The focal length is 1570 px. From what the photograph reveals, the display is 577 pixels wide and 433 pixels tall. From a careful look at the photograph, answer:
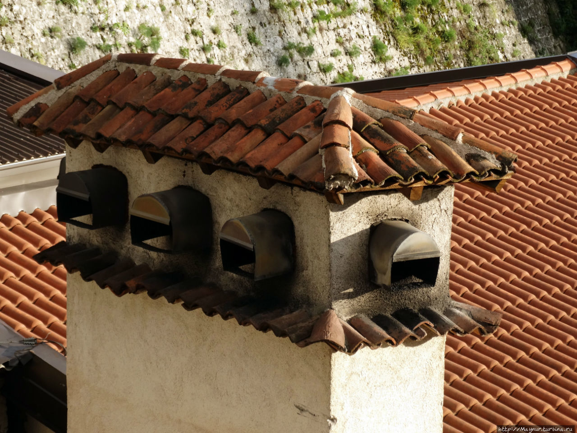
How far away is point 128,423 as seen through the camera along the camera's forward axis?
25.9ft

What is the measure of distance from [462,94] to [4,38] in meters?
10.2

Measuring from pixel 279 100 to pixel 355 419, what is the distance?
146cm

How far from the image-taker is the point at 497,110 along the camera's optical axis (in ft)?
56.6

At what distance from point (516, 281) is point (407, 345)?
5707 millimetres

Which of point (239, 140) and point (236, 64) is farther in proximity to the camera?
point (236, 64)

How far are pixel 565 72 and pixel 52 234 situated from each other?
8.48m

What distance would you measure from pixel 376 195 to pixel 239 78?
1.38m

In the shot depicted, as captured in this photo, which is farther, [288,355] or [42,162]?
[42,162]

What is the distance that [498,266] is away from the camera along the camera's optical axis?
40.5 feet

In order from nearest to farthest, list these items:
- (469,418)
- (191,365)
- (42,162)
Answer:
1. (191,365)
2. (469,418)
3. (42,162)

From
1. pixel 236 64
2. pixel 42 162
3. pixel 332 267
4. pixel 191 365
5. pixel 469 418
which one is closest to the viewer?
pixel 332 267

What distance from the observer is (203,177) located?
22.7 ft

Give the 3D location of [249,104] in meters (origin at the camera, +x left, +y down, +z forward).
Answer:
(0.17, -0.49, 6.87)

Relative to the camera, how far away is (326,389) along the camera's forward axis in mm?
5969

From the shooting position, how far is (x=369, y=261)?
6078 millimetres

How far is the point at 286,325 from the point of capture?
588 centimetres

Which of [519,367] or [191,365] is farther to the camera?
[519,367]

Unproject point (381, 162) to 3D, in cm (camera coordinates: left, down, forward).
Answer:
(-34, -20, 575)

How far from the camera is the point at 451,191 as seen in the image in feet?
21.5

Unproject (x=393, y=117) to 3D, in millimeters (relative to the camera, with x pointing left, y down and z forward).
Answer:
(-432, -406, 6453)

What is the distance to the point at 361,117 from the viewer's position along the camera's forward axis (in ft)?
20.6

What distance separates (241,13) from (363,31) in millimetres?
4971
